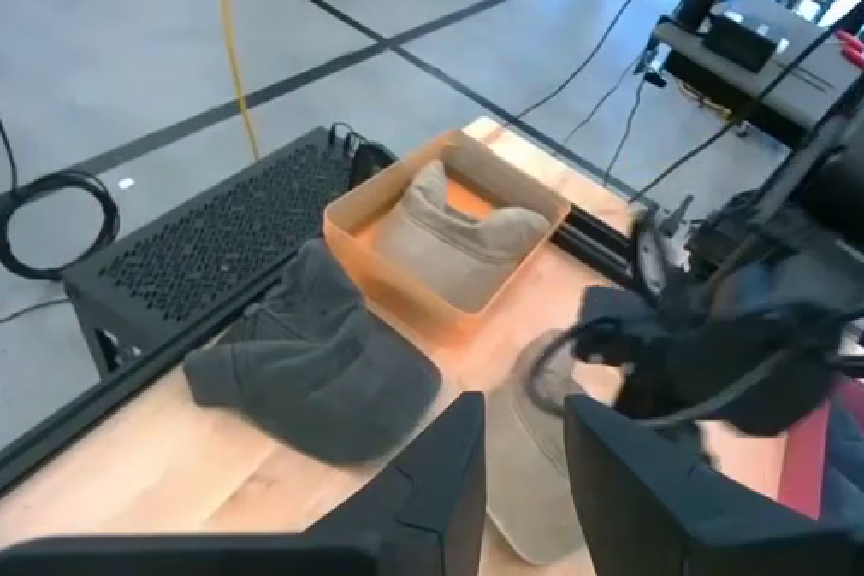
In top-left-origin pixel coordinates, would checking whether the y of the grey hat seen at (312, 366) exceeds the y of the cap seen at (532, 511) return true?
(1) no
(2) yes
(1) no
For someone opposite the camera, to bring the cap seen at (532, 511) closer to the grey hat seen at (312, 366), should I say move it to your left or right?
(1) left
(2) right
(2) right
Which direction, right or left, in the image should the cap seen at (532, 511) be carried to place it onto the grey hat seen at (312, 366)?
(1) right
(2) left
(2) left
